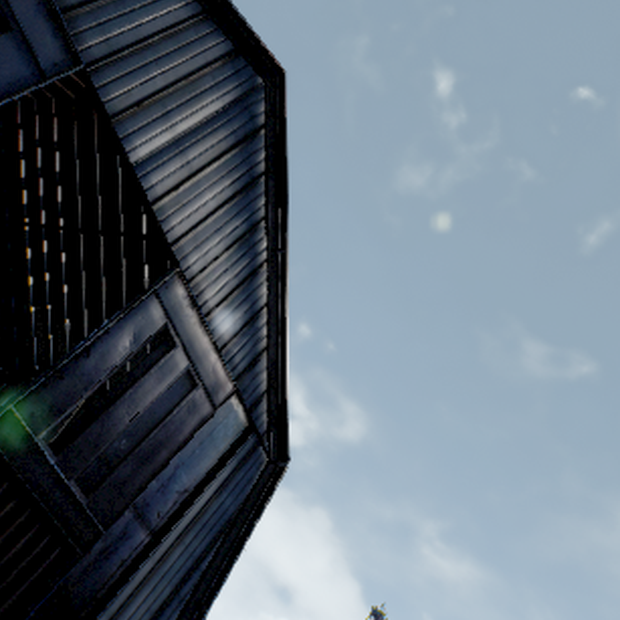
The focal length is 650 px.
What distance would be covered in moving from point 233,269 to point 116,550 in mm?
8301

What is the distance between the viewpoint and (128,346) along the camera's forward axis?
1710cm

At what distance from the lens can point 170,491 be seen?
63.0 feet

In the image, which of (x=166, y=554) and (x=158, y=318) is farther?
(x=166, y=554)

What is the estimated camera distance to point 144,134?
54.8 ft

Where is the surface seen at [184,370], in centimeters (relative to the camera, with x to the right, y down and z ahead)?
(-360, 165, 1872)

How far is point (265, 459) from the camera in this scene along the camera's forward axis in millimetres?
22361

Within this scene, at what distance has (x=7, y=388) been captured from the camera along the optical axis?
32.7 m

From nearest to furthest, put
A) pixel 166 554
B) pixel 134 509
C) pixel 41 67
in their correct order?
pixel 41 67 → pixel 134 509 → pixel 166 554

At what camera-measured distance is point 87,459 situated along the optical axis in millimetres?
16671

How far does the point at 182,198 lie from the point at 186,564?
10.9 m

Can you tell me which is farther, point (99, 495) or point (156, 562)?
point (156, 562)

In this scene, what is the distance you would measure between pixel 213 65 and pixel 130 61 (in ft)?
9.14

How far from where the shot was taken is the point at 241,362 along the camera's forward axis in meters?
20.8

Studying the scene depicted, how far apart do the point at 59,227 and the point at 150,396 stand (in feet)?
45.4

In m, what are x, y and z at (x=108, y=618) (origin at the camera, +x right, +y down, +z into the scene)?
(-5.39, 8.12, 18.14)

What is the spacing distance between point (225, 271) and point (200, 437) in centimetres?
499

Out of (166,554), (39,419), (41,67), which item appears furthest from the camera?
(166,554)

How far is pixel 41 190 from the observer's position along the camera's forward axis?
96.8ft

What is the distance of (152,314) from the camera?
17542 mm

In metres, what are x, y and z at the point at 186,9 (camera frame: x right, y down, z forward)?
(-3.39, -8.16, 17.11)

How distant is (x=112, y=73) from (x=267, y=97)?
5449mm

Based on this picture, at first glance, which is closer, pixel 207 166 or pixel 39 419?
pixel 39 419
